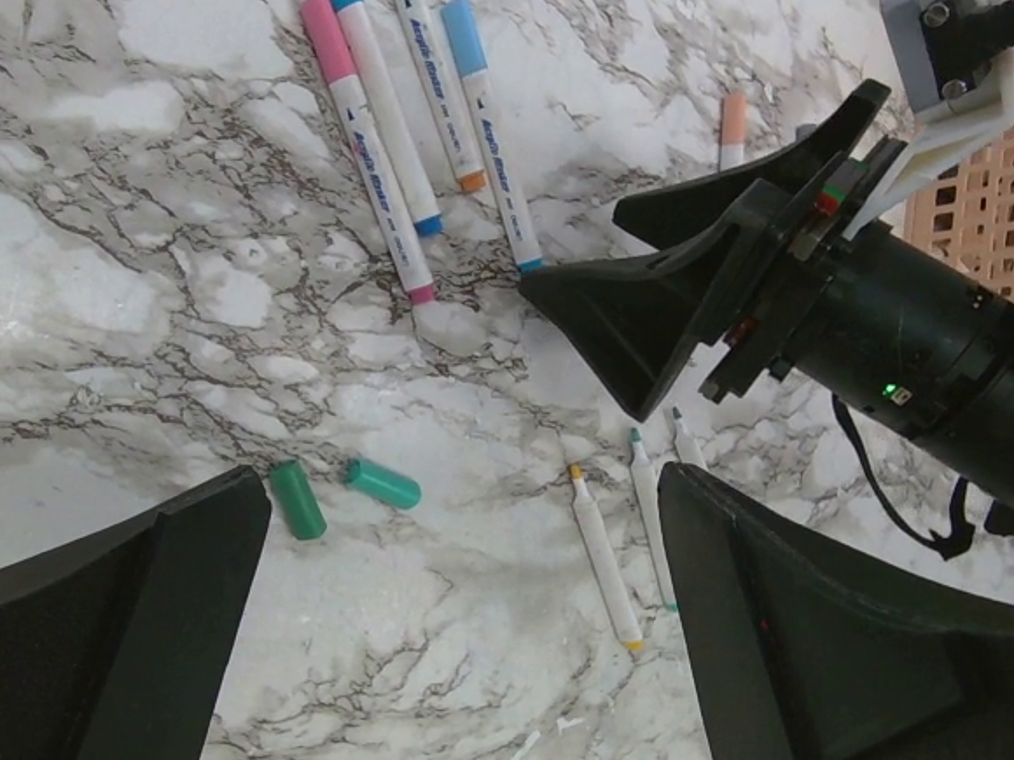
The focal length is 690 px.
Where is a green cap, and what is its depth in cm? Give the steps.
Position in the image: (291, 488)
Endpoints: (280, 464), (314, 537)
Apparent size = √((314 - 280)² + (537 - 464)²) = 81 px
Real size ≈ 3.1 cm
Distance = focal length · real size / apparent size = 690 · 3.1 / 81 = 26.4 cm
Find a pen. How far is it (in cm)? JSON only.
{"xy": [319, 16], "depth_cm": 25.9}
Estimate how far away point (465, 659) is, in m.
0.318
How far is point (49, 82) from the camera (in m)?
0.218
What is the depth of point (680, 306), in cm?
24.3
